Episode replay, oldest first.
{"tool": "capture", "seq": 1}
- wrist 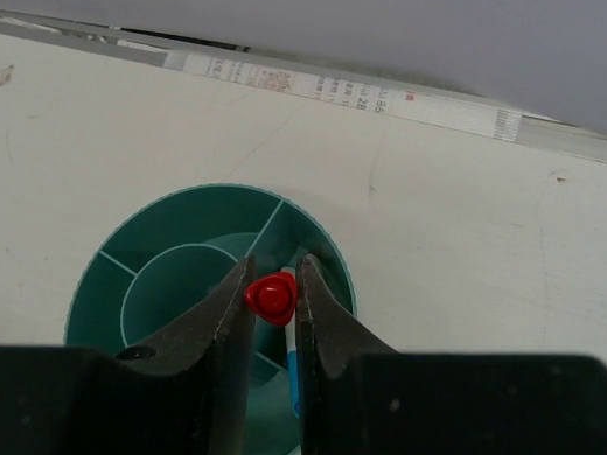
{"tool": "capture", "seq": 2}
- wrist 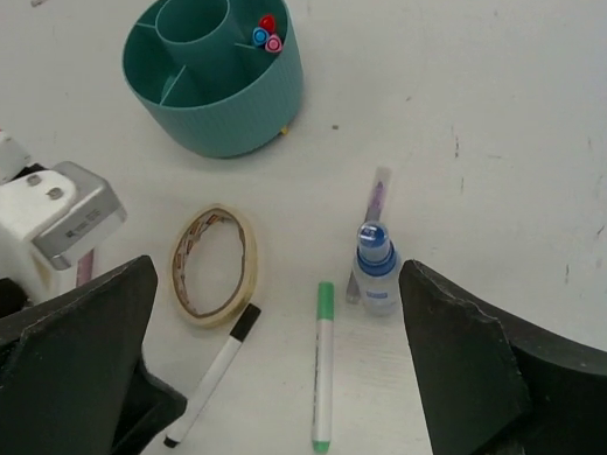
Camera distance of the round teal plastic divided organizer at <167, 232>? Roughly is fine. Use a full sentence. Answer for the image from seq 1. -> The estimated depth of the round teal plastic divided organizer at <167, 232> from the camera is 0.27 metres.
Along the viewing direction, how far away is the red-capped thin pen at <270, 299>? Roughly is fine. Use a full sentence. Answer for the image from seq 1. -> The estimated depth of the red-capped thin pen at <270, 299> from the camera is 0.12 metres.
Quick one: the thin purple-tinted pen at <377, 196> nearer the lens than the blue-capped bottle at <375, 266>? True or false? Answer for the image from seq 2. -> False.
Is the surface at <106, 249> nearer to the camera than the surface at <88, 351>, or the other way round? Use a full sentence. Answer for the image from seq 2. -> Between the surface at <106, 249> and the surface at <88, 351>, the nearer to the camera turns out to be the surface at <88, 351>.
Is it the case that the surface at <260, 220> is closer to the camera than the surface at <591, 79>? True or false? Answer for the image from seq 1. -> True.
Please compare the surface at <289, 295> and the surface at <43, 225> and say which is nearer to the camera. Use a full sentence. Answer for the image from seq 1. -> Of the surface at <289, 295> and the surface at <43, 225>, nearest the camera position is the surface at <289, 295>.
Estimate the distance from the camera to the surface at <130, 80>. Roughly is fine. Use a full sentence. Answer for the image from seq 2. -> The z-distance from the camera to the surface at <130, 80> is 0.38 metres.
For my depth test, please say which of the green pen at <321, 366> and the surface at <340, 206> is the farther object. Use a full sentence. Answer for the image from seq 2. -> Given the green pen at <321, 366> and the surface at <340, 206>, the farther one from the lens is the surface at <340, 206>.
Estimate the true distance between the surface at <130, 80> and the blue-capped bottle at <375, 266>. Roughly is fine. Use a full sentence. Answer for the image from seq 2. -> Taking depth into account, the surface at <130, 80> and the blue-capped bottle at <375, 266> are 0.27 metres apart.
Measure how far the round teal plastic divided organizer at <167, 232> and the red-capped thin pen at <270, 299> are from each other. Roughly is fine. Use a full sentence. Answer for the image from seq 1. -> The vector from the round teal plastic divided organizer at <167, 232> to the red-capped thin pen at <270, 299> has a length of 0.17 metres.
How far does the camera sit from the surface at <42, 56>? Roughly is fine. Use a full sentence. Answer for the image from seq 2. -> In camera coordinates, the surface at <42, 56> has a depth of 0.56 metres.
